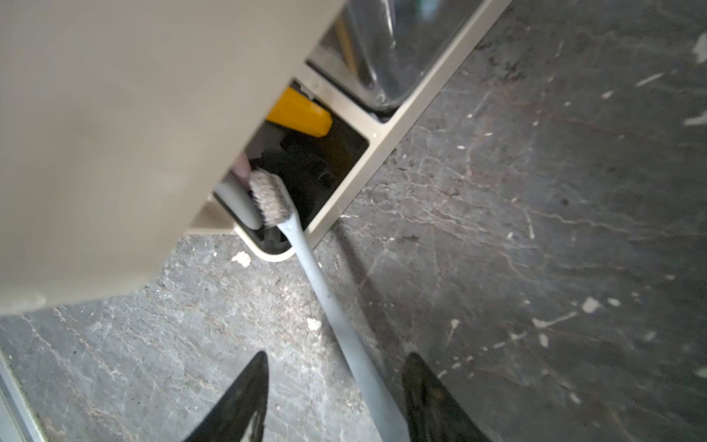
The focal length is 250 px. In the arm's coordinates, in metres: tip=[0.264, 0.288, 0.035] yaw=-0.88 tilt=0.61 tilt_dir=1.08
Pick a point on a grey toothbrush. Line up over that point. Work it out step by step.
Grey toothbrush: at (271, 194)
Spot straight below the gripper: (354, 341)
Offset right in the image ≈ -0.029 m
Offset up in the image ≈ 0.061 m
Image right, in the arm's axes = (cos(yaw), sin(yaw)) = (cos(-0.88), sin(-0.88)) = (0.637, -0.771)
Image up, in the arm's axes = (-sin(yaw), cos(yaw)) = (0.771, 0.637)
Move = offset right × image right + offset up × image up = -0.029 × (0.637, -0.771) + 0.061 × (0.771, 0.637) = (0.029, 0.061) m
New position = tip + move = (0.264, 0.288) + (0.029, 0.061) = (0.293, 0.349) m
Distance to move = √(0.029² + 0.061²) = 0.068 m
Lined up before the move (within 0.02 m)? 0.068 ≥ 0.02, so no
